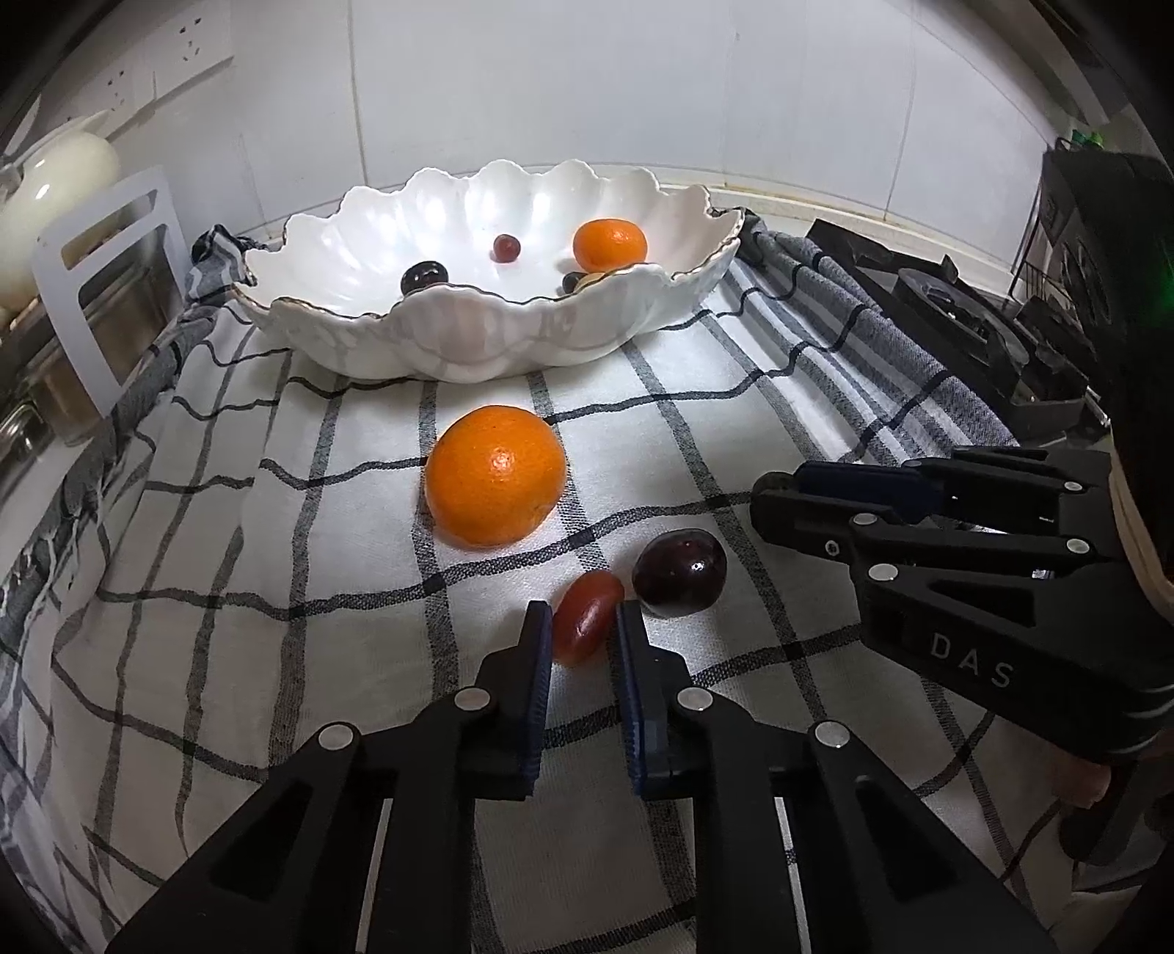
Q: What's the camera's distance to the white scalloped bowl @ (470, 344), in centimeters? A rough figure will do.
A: 14 cm
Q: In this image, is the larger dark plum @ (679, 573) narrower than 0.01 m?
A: no
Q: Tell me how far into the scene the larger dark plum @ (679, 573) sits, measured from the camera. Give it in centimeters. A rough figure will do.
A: 12 cm
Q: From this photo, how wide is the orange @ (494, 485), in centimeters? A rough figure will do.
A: 4 cm
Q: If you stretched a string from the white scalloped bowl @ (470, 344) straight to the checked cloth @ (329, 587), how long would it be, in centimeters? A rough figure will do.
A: 10 cm
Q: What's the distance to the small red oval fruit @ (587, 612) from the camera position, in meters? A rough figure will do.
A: 0.12 m
